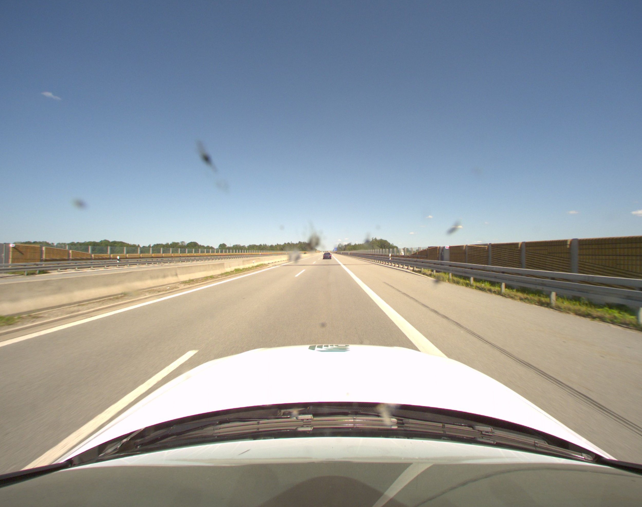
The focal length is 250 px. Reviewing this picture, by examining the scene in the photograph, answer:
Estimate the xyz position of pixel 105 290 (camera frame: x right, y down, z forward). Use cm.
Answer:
(-730, 123, 865)

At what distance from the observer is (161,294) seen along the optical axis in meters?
9.95

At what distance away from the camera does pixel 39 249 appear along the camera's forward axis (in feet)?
64.8

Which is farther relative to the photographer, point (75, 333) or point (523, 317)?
point (523, 317)

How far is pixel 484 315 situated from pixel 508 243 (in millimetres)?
6435

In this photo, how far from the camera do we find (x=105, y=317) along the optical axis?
6.33 meters

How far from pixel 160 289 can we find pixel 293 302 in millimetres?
6574

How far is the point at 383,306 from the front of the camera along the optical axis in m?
6.85

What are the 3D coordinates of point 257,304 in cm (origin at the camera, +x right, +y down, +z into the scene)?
(-186, 150, 743)

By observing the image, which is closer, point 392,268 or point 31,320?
point 31,320

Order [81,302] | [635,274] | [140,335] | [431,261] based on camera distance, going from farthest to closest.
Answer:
1. [431,261]
2. [81,302]
3. [635,274]
4. [140,335]

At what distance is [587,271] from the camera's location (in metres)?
7.18

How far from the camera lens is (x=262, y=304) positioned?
7.42 meters

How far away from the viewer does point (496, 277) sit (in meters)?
9.05

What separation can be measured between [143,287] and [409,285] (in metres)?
11.1

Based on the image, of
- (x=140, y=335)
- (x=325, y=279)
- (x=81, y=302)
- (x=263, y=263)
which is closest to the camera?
(x=140, y=335)

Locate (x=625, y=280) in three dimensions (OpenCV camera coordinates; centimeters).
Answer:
(653, 57, 523)

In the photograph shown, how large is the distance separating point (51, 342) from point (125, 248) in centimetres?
2889

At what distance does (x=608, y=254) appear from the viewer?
667cm

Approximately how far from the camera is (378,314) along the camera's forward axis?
19.7ft

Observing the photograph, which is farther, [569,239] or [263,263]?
[263,263]

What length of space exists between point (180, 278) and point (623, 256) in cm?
1636

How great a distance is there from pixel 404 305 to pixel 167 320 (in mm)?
5940
